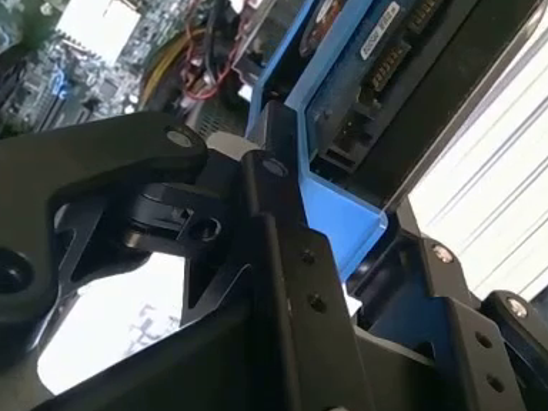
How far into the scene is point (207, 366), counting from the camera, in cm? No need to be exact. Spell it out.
Seven centimetres.

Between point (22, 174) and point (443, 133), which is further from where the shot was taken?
Point (443, 133).

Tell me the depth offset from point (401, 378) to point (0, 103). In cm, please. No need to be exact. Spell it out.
Thirty-four centimetres.

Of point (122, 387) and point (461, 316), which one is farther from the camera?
Point (461, 316).

